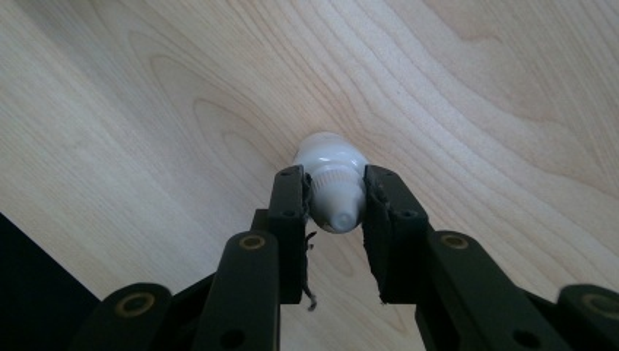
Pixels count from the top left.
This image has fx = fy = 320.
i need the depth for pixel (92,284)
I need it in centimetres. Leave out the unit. 18.6
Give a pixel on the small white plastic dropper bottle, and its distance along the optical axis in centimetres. (332,185), 9.8 centimetres
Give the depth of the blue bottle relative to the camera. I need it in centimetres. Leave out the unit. Blue bottle not visible
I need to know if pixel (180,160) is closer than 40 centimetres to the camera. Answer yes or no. Yes
